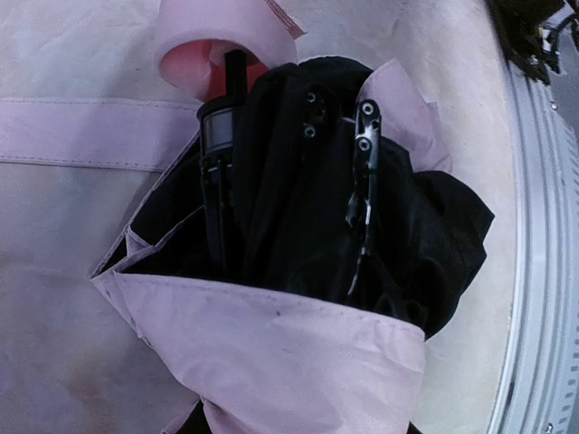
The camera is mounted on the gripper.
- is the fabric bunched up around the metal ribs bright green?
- no, it's black
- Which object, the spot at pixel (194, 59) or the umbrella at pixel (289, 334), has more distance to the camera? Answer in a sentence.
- It's the spot at pixel (194, 59).
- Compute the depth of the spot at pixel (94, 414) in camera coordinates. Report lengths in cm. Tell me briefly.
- 7.9 cm, roughly.
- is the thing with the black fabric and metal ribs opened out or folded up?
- folded up
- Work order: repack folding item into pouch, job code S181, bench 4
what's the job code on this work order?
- S181
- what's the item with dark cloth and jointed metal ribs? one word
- umbrella
